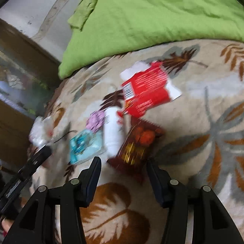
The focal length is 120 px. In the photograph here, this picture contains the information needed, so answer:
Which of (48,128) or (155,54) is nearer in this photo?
(48,128)

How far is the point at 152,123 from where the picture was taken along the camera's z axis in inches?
6.11

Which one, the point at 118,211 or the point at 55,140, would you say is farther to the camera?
the point at 55,140

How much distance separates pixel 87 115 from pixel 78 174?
12.3cm

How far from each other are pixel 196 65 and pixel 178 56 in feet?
0.168

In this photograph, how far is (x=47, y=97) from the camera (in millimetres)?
846

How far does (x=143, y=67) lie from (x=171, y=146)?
13.3cm

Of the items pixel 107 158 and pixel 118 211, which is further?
pixel 107 158

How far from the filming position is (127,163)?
123mm

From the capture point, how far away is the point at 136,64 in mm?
181

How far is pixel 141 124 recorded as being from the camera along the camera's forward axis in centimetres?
14.0

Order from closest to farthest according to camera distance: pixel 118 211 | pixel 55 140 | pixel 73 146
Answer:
pixel 118 211, pixel 73 146, pixel 55 140

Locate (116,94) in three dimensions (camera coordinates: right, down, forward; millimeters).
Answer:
(-11, -56, 229)

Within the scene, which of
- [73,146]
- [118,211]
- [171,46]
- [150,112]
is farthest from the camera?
[171,46]

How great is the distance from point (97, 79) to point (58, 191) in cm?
31.1

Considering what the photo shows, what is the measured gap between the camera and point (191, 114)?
12.5 cm

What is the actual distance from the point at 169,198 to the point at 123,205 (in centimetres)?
8.0

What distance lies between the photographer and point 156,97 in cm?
15.0

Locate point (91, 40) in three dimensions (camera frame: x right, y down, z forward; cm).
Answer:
(-11.5, -31.0, 34.7)

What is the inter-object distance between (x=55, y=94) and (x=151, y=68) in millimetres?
586

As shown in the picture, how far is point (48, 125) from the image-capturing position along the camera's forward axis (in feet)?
0.608

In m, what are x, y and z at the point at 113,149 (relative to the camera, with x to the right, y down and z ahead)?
(-0.011, 0.036, 0.147)

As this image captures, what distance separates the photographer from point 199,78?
0.456ft
